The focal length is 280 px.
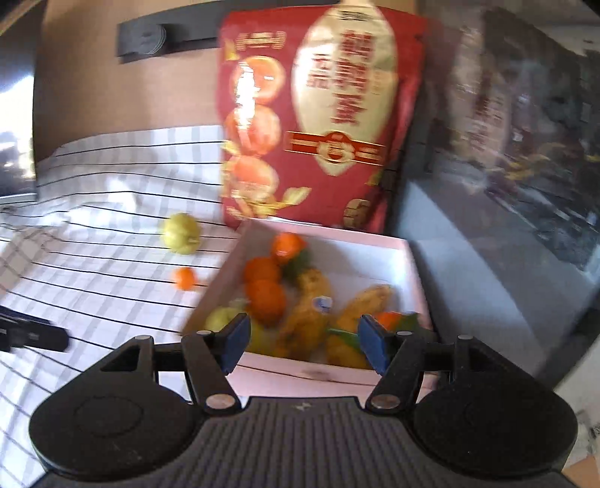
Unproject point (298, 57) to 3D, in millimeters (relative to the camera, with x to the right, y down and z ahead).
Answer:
(-6, -238, 282)

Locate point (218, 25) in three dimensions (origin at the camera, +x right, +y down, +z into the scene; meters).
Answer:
(-0.134, -0.359, 0.320)

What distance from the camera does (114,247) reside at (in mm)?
381

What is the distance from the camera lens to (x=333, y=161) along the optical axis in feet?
1.083

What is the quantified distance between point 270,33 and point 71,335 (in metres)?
0.443

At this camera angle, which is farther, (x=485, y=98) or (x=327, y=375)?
(x=485, y=98)

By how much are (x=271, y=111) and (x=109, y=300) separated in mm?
314

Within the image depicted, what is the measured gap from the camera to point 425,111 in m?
0.320

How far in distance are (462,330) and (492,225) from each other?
0.099m

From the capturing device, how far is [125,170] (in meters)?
0.426

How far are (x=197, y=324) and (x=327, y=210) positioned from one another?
8.74 inches

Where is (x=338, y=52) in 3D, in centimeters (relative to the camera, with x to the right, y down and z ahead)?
(4.2, -23.8, 26.9)

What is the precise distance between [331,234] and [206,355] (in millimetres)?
273

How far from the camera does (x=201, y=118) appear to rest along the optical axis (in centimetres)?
41.7

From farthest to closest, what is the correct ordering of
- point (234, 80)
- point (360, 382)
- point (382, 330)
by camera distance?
point (234, 80), point (360, 382), point (382, 330)

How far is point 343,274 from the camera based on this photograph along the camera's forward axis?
14.00 inches

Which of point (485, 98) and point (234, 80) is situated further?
point (234, 80)

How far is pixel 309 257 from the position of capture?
32.8 cm

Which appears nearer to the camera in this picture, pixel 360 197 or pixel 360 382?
pixel 360 382

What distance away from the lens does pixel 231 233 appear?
44.2cm

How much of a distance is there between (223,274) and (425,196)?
0.820 feet

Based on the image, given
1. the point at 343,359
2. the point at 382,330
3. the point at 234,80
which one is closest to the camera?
the point at 382,330

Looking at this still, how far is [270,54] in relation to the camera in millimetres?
289
